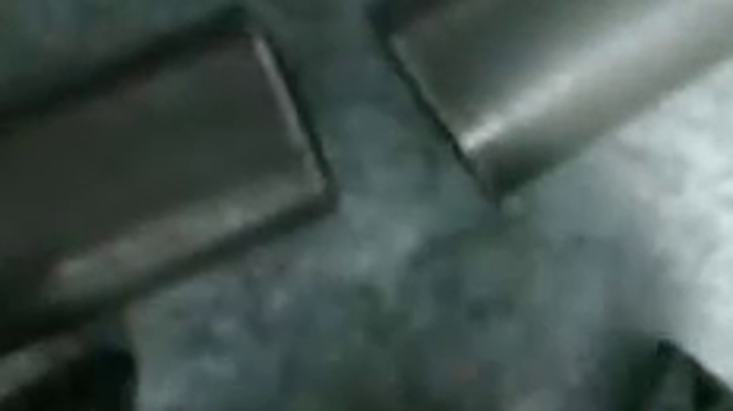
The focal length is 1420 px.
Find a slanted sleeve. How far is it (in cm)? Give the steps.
Location: (105, 181)
Edges: (47, 101), (133, 295)
Size in pixels = sqrt((133 - 47)**2 + (295 - 101)**2) = 212 px
Actual size ~ 1.5 cm
Depth = focal length * actual size / size in pixels = 1420 * 1.5 / 212 = 10.0 cm
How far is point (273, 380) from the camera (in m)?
0.117
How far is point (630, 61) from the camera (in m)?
0.100
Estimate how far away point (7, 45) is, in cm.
11.3
